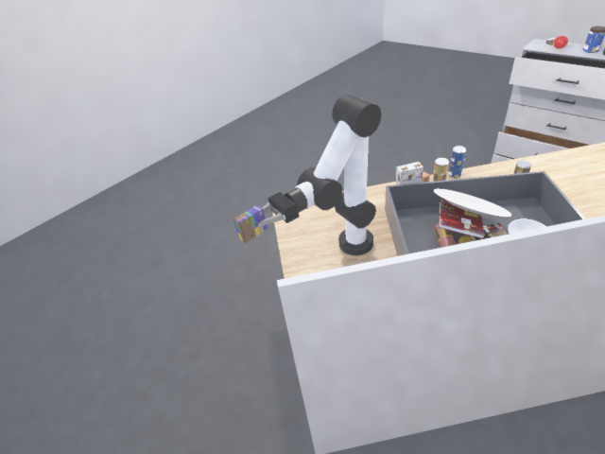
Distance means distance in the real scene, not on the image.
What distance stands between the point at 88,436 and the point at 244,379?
2.252ft

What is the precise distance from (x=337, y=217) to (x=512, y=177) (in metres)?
0.684

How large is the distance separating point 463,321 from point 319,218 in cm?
71.3

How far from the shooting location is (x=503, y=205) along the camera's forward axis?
156.0cm

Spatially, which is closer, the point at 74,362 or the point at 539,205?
the point at 539,205

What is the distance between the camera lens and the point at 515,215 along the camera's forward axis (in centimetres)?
151.2

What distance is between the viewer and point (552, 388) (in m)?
1.500

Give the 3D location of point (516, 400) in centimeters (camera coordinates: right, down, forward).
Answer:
(82.0, 66.5, 151.8)

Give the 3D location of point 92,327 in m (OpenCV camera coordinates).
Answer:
(-1.131, 0.541, 2.130)

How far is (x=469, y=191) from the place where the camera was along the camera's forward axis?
1.556 m

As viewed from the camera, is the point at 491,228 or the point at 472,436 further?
the point at 472,436

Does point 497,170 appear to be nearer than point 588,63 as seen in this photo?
Yes

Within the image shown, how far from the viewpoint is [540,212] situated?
1.509 metres

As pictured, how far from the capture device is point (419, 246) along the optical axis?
1442 mm

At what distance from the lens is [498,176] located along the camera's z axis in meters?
1.513

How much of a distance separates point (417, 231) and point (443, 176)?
0.295 m

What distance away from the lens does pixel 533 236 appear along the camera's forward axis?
0.921m

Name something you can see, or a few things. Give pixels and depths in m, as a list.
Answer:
- can (440, 169): 1.608 m
- box (250, 223): 1.110 m
- book (460, 219): 1.337 m
